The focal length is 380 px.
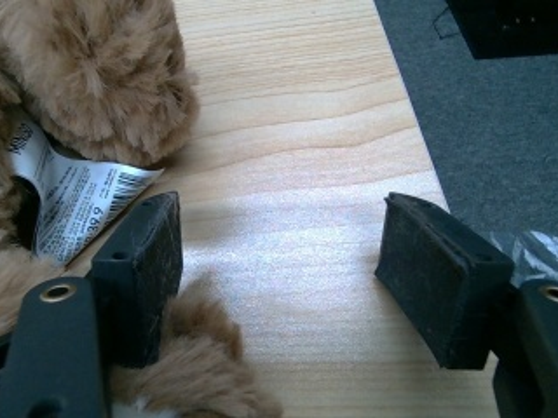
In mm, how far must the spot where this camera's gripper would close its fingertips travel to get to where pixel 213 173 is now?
38

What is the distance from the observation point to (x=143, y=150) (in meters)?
0.108

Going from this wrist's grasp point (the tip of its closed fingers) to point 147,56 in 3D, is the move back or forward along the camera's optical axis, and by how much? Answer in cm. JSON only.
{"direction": "back", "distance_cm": 2.5}

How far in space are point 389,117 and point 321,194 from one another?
4.3 centimetres

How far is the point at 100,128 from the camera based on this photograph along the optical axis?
0.100 metres

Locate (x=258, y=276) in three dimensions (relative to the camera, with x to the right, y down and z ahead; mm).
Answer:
(-6, 20, 115)

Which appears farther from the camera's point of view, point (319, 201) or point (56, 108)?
point (319, 201)

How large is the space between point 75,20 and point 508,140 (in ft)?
3.176

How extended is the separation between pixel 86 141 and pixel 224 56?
82 mm

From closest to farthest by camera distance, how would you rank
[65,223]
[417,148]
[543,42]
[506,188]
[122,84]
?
[122,84], [65,223], [417,148], [506,188], [543,42]

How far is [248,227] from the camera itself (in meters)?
0.123

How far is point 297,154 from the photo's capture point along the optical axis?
0.453ft

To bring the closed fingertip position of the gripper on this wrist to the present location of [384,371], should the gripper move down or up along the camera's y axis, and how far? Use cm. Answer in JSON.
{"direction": "down", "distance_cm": 3.5}

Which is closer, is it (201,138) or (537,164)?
(201,138)

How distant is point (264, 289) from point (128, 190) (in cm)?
5.2

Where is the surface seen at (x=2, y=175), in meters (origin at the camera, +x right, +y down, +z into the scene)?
(-0.072, -0.009, 0.093)

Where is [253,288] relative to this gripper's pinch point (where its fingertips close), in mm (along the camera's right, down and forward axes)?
(-8, 15, 0)

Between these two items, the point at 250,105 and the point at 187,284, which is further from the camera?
the point at 250,105

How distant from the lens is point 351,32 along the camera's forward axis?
0.561ft

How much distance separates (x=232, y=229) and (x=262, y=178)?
2.2 cm

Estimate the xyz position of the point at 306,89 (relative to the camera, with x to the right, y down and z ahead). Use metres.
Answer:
(0.011, -0.048, 0.154)

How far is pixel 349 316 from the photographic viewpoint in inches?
4.30

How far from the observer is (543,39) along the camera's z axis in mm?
989

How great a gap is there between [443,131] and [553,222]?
281 millimetres

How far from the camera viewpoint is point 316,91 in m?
0.153

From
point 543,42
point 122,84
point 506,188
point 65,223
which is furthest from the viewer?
point 543,42

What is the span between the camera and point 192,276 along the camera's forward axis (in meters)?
0.115
